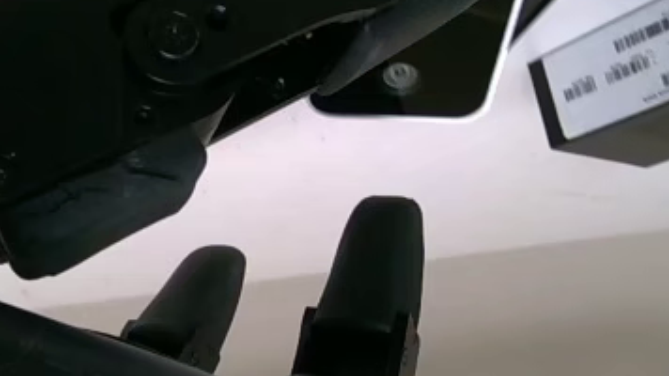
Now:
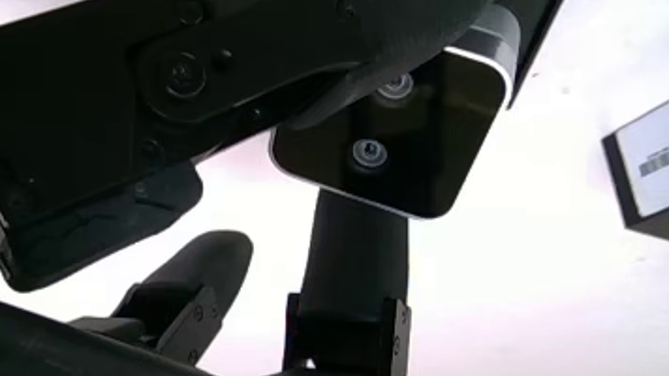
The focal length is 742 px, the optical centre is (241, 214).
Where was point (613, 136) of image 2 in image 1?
[539, 61]
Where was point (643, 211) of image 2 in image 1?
[568, 133]
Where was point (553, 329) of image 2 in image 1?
[445, 215]
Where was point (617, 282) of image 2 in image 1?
[508, 174]
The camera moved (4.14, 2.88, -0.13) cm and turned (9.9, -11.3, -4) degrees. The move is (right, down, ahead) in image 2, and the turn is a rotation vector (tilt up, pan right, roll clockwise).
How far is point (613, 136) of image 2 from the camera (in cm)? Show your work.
Same point in image 1: (539, 61)
Lens distortion: small
Without the rotation = (539, 61) rotated by (-9.9, 11.3, 4) degrees = (725, 211)
Shift in x = 725 − 613 = 112 px
Pixels from centre = 725 − 241 = 484 px
Depth = (focal length × move right − pixels from centre × move ahead) / shift = (742 × 4.14 − 484 × (-0.13)) / 112 = (3071.88 − (-62.92)) / 112 = 3134.8 / 112 = 28.0 cm
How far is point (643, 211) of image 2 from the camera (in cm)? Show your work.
Same point in image 1: (568, 133)
Lens distortion: small
Without the rotation = (568, 133) rotated by (-9.9, 11.3, 4) degrees = (763, 291)
Shift in x = 763 − 643 = 120 px
Pixels from centre = 763 − 241 = 522 px
Depth = (focal length × move right − pixels from centre × move ahead) / shift = (742 × 4.14 − 522 × (-0.13)) / 120 = (3071.88 − (-67.86)) / 120 = 3139.74 / 120 = 26.2 cm
